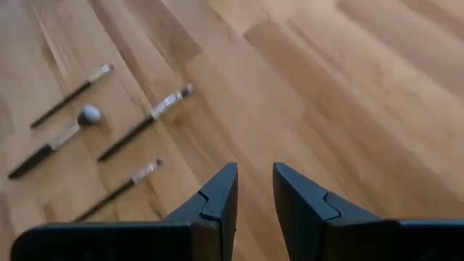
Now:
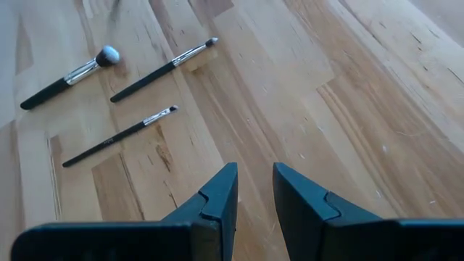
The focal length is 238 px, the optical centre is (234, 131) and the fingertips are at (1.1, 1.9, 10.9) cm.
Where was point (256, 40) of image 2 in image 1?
[228, 82]
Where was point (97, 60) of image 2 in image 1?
[78, 121]
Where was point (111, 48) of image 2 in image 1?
[90, 107]
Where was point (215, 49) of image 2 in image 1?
[191, 97]
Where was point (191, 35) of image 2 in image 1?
[165, 84]
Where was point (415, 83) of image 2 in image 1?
[380, 108]
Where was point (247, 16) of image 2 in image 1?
[216, 60]
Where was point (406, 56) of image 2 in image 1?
[368, 82]
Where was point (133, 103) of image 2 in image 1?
[119, 160]
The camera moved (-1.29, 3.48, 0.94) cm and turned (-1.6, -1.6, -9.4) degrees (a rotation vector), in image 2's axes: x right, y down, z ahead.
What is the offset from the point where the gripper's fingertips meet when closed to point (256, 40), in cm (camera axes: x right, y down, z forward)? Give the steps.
Same point in image 1: (228, 82)
Lens distortion: small
Corrected for the turn = (228, 82) rotated by (1.6, 1.6, 9.4) degrees = (243, 75)
Parallax in y = 75 − 40 = 35 px
Pixels from centre = 75 − 131 = -56 px
Depth = (focal length × move down − pixels from centre × move ahead) ÷ parallax = (238 × 3.48 − (-56) × 0.94) ÷ 35 = (828.24 − (-52.64)) ÷ 35 = 880.88 ÷ 35 = 25.2 cm
Right of the camera = (x − centre x) × depth ÷ focal length = (256 − 234) × 25.2 ÷ 238 = 2.3 cm
Down from the camera = (y − centre y) × depth ÷ focal length = (40 − 131) × 25.2 ÷ 238 = -9.6 cm
From the fingertips = (right, down, depth) − fingertips = (2.3, -9.6, 25.2) − (1.1, 1.9, 10.9) = (1.2, -11.5, 14.3) cm
Between the fingers? no
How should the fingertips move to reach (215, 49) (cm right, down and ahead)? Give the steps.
Same point in image 1: (191, 97)
Lens distortion: small
Corrected for the turn = (191, 97) rotated by (1.6, 1.6, 9.4) degrees = (204, 84)
Parallax in y = 84 − 49 = 35 px
Pixels from centre = 84 − 131 = -47 px
Depth = (focal length × move down − pixels from centre × move ahead) ÷ parallax = (238 × 3.48 − (-47) × 0.94) ÷ 35 = (828.24 − (-44.18)) ÷ 35 = 872.42 ÷ 35 = 24.9 cm
Right of the camera = (x − centre x) × depth ÷ focal length = (215 − 234) × 24.9 ÷ 238 = -2.0 cm
Down from the camera = (y − centre y) × depth ÷ focal length = (49 − 131) × 24.9 ÷ 238 = -8.6 cm
From the fingertips = (right, down, depth) − fingertips = (-2.0, -8.6, 24.9) − (1.1, 1.9, 10.9) = (-3.1, -10.5, 14.0) cm
Between the fingers? no
